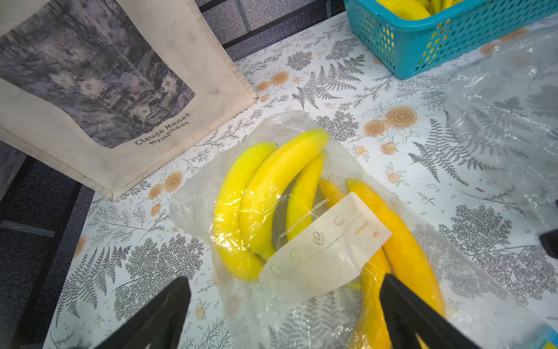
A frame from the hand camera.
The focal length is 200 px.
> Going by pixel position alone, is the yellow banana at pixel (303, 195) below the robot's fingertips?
no
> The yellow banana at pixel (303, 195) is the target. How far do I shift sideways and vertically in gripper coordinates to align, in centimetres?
right by 2.3 and down by 2.5
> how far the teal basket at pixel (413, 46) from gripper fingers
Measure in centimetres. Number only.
32.4
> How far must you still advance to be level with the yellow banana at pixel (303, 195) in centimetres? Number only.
11.3
